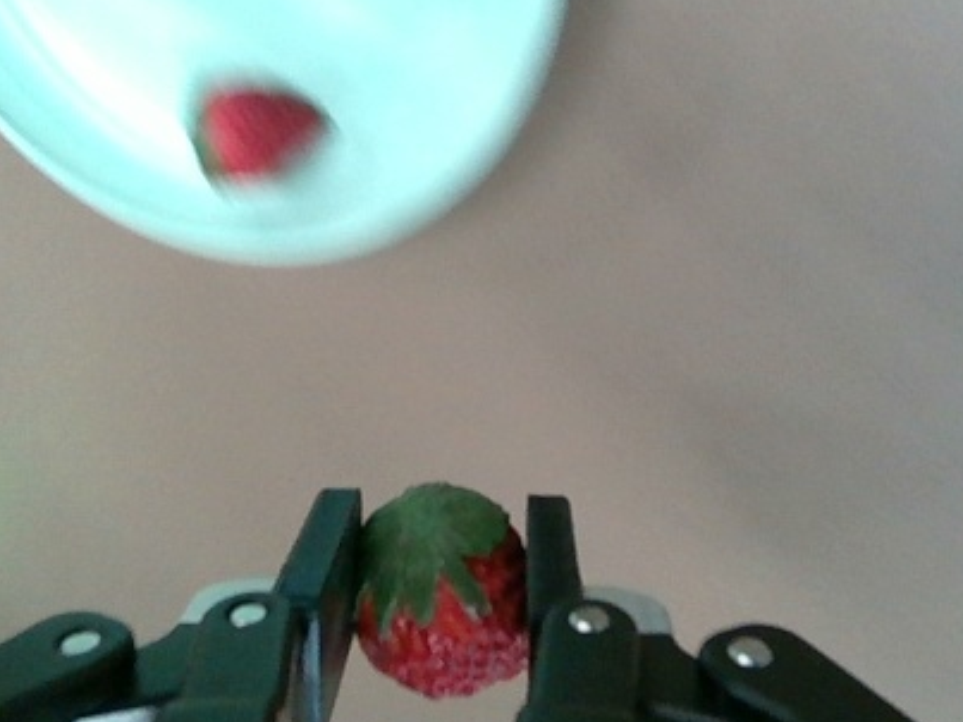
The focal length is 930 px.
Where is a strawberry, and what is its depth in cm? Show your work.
Position in the image: (440, 589)
Endpoints: (442, 484), (442, 696)
Span in pixels = 696 − 484 = 212 px
Actual span ≈ 3.3 cm
Distance from the camera = focal length × actual span / span in pixels = 930 × 3.3 / 212 = 14.5 cm
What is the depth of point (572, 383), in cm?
29.5
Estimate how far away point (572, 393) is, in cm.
29.6
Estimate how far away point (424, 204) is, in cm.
24.8
